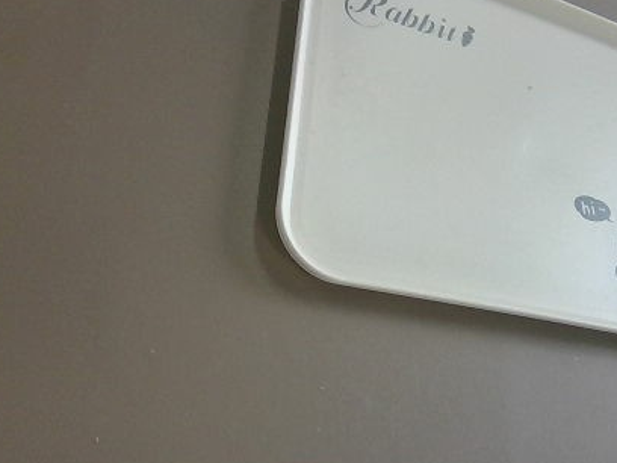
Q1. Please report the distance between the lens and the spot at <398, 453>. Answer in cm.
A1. 32.8 centimetres

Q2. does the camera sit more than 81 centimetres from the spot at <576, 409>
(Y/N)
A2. N

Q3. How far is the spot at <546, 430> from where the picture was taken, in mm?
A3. 361 millimetres

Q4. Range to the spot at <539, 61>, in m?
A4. 0.441 metres

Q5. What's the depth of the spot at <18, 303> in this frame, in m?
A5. 0.290 metres

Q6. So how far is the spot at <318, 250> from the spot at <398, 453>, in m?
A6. 0.102 metres

